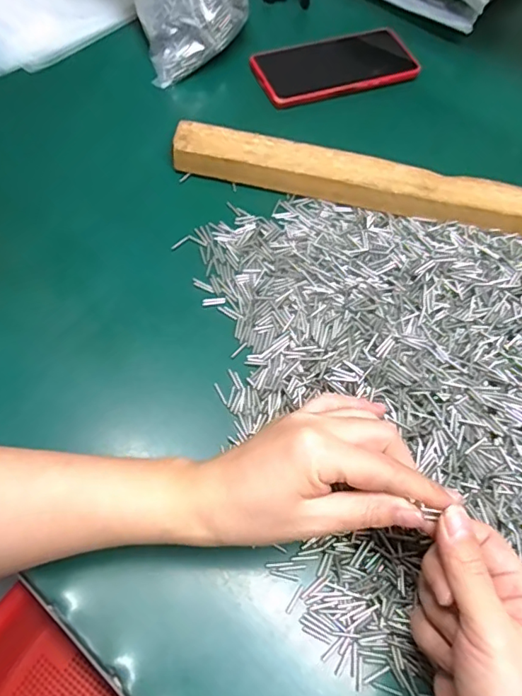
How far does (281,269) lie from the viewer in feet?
1.368

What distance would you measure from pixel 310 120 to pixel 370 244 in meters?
0.169

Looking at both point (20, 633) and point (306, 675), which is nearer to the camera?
point (306, 675)

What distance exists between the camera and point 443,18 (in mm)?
558

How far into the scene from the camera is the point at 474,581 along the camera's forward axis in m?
0.241

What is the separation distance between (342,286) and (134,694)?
11.68 inches

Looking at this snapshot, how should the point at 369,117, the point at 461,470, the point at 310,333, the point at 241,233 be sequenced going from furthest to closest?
the point at 369,117, the point at 241,233, the point at 310,333, the point at 461,470

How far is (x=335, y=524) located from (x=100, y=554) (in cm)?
14.7

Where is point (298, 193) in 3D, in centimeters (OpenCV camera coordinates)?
(3.2, -13.4, 45.7)

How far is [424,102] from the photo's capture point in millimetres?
532

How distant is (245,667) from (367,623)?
73mm

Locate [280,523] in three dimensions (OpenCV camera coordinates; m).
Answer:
(0.010, 0.086, 0.257)

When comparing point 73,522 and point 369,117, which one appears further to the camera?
point 369,117

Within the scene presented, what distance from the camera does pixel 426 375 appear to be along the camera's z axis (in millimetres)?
369

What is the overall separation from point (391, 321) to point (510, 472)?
0.428ft

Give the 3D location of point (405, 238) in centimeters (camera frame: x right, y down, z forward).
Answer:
(11.9, -9.0, 43.1)

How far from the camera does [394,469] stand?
0.841 ft

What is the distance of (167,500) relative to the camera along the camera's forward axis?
0.892 feet

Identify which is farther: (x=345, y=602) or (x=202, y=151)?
(x=202, y=151)

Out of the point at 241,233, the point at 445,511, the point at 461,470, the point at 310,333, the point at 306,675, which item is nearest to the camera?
the point at 445,511

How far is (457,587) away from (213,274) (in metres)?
0.272

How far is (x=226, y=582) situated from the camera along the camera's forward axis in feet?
1.027

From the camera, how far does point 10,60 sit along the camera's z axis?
523 millimetres
